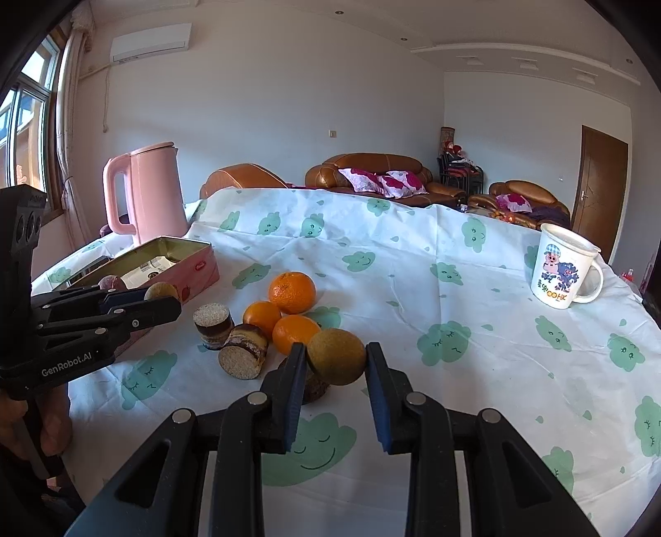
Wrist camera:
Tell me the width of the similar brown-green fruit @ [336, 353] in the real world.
25 millimeters
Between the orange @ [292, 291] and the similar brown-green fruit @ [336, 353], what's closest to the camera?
the similar brown-green fruit
